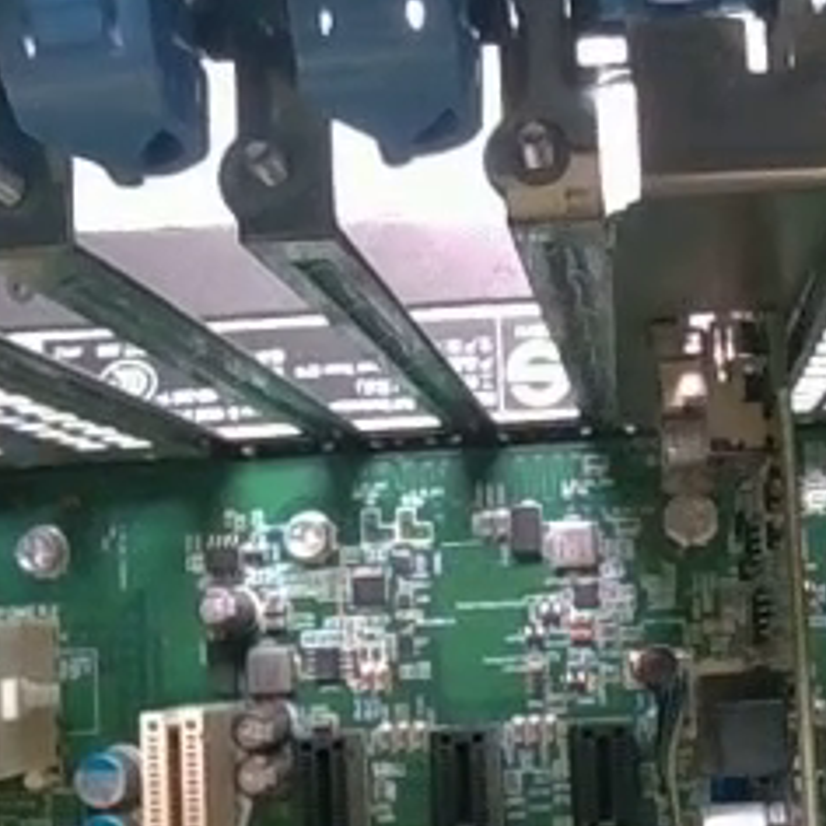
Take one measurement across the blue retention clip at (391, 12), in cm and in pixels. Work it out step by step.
Real span ≈ 1.2 cm
Opposite edges: (291, 27), (468, 1)
Apparent span = √((468 - 291)² + (27 - 1)²) = 179 px
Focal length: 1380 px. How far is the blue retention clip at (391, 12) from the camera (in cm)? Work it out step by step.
Depth = focal length · real span / apparent span = 1380 · 1.2 / 179 = 9.3 cm
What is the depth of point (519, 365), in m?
0.213
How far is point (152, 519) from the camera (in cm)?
21.4
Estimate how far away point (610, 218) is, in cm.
10.6
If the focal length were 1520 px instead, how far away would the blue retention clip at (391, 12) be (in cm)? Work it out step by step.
Depth = focal length · real span / apparent span = 1520 · 1.2 / 179 = 10.2 cm
